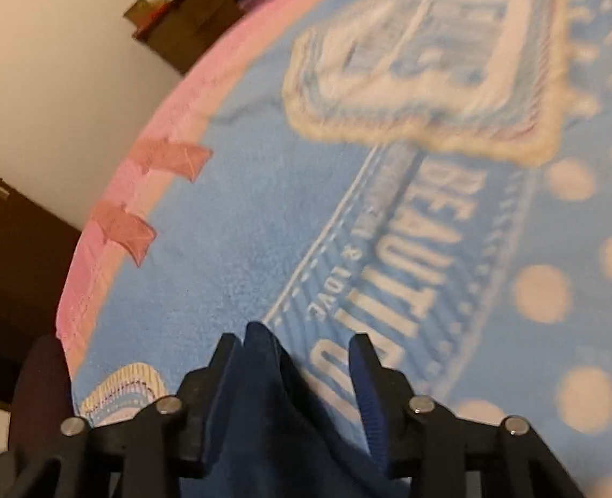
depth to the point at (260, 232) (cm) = 26.5
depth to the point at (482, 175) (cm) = 18.0
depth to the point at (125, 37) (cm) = 157.2
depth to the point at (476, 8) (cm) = 24.5
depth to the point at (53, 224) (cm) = 150.0
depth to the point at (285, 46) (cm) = 39.2
